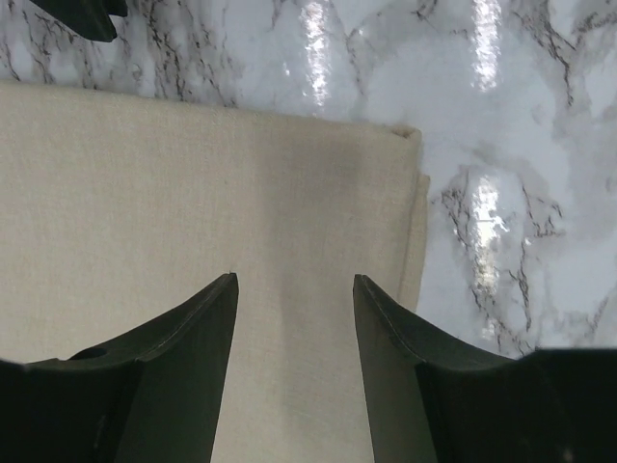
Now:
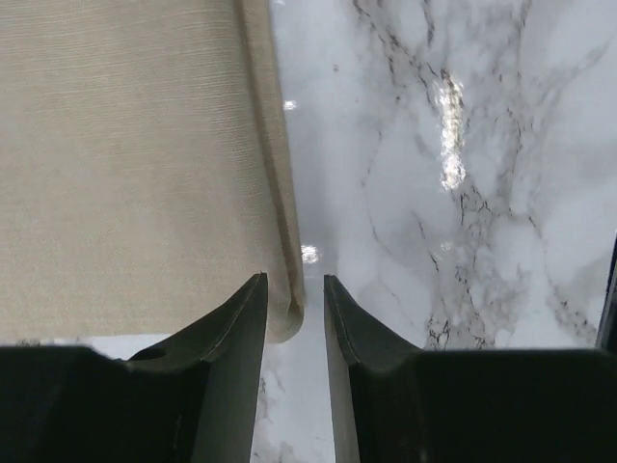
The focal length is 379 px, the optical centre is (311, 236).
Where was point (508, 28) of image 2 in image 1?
[584, 327]
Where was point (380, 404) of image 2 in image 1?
on the gripper
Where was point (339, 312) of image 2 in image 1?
on the gripper
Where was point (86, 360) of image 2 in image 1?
on the gripper
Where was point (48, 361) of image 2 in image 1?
on the gripper
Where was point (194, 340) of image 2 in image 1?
on the gripper
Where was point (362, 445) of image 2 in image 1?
on the gripper
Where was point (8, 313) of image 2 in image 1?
out of view
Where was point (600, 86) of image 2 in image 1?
out of view
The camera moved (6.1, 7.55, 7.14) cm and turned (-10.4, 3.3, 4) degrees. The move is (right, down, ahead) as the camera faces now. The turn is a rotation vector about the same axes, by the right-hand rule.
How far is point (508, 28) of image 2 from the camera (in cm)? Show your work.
Match in image 1: (584, 327)
Lens distortion: small
Corrected for the turn = (584, 327) rotated by (10.4, -3.3, -4) degrees = (550, 237)
Shift in y = 237 - 28 = 209 px
Pixels from centre = 237 - 236 = 1 px
Depth = (focal length * move down - pixels from centre * move ahead) / shift = (379 * 7.55 - 1 * 7.14) / 209 = (2861.45 - 7.14) / 209 = 2854.31 / 209 = 13.7 cm
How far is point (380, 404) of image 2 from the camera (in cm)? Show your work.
Match in image 1: it moves with the camera, so can't triangulate
Depth by eye: about 4.5 cm
